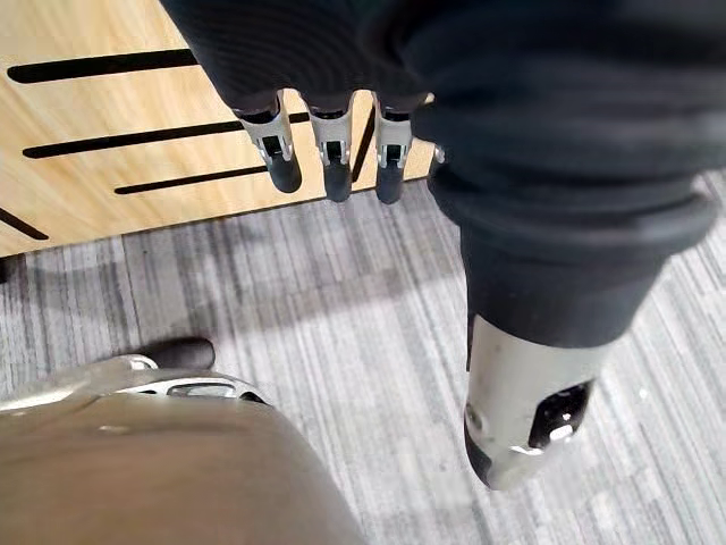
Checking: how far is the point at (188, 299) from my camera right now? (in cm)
The point at (188, 299) sits about 58.4 cm away.
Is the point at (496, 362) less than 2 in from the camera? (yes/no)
No.
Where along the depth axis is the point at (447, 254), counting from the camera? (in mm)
The depth is 675 mm.
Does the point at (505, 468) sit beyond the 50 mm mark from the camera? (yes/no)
Yes.
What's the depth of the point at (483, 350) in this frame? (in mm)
Roughly 82 mm from the viewpoint.
